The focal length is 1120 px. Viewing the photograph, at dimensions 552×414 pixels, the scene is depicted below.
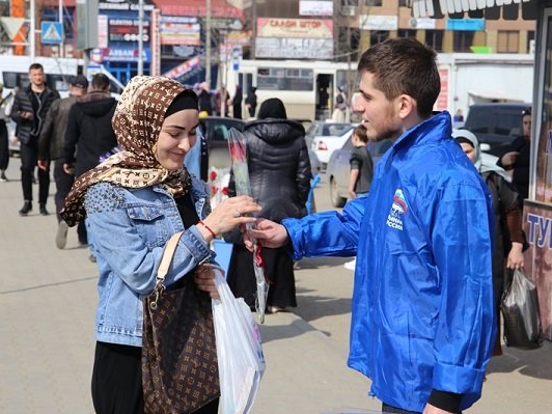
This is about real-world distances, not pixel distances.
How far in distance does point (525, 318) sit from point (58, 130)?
779 centimetres

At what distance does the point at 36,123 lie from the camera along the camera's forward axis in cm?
1495

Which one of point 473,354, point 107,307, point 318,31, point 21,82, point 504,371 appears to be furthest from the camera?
point 318,31

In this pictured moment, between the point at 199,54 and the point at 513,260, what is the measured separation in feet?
238

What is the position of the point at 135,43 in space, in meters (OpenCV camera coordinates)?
(-9.55, -11.14, 76.35)

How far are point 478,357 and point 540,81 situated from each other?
6318mm

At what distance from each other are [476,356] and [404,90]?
80cm

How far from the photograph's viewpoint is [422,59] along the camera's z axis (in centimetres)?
330

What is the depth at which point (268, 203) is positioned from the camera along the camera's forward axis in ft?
31.7

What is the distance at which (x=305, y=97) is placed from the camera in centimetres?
5868

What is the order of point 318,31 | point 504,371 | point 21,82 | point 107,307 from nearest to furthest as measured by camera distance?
1. point 107,307
2. point 504,371
3. point 21,82
4. point 318,31

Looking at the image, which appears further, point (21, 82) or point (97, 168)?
point (21, 82)

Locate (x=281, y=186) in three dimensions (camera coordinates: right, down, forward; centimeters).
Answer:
(5, -18, 967)

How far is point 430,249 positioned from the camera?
321 centimetres

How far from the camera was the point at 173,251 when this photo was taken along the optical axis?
3.53 metres

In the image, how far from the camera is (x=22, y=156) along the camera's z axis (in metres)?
15.3

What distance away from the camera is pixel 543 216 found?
876 cm

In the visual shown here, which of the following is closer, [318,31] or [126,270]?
[126,270]

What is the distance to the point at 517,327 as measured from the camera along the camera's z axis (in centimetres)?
759

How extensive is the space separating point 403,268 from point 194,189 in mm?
914

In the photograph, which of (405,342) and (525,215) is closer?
(405,342)

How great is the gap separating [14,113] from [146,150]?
1175 cm

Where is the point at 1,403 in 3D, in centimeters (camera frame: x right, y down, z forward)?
(-155, 111, 637)
